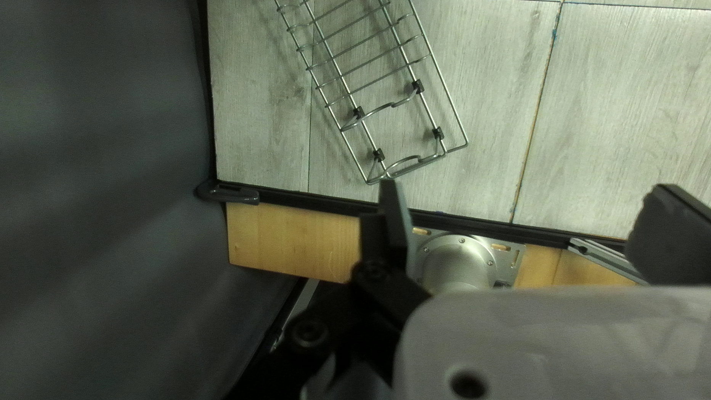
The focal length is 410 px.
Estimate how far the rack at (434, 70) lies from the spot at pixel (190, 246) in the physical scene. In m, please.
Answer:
Roughly 0.437 m.
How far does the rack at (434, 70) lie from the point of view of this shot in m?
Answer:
Roughly 0.551 m.
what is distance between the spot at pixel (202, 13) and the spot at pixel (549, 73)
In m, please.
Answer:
Roughly 0.481 m.
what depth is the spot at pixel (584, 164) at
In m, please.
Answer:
Roughly 0.557 m.
